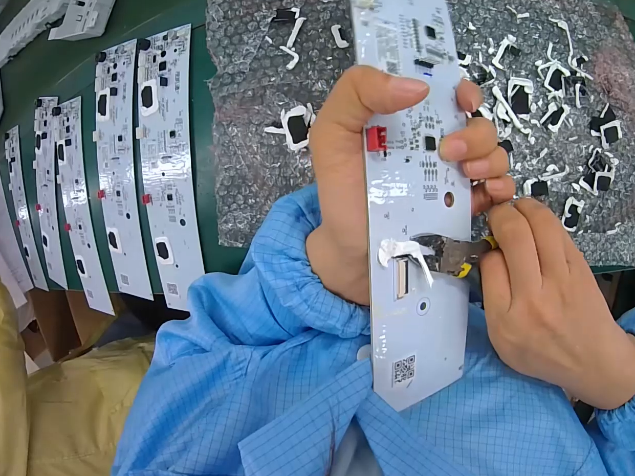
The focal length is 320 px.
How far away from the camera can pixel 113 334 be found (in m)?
0.826

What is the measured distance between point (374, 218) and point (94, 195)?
0.396 metres

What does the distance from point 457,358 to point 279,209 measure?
0.478 feet

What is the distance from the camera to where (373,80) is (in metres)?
0.111

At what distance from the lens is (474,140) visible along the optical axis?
142 millimetres

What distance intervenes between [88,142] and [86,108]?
0.046 m

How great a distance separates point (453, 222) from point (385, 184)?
5.1 cm

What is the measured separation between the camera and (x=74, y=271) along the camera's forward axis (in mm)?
408

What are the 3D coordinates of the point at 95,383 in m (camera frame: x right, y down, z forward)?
(-0.502, 0.317, 0.516)

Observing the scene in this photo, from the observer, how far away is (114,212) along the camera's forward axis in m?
0.350

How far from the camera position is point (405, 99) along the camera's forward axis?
110 mm

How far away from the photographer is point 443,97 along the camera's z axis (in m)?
0.150

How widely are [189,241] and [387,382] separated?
0.883ft

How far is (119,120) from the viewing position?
0.989 feet

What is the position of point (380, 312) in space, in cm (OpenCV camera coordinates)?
(3.0, 3.5, 14.5)

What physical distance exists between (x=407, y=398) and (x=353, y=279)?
8.0cm

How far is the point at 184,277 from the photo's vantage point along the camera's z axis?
1.167ft

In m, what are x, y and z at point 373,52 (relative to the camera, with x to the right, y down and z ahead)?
(0.025, -0.089, 0.130)
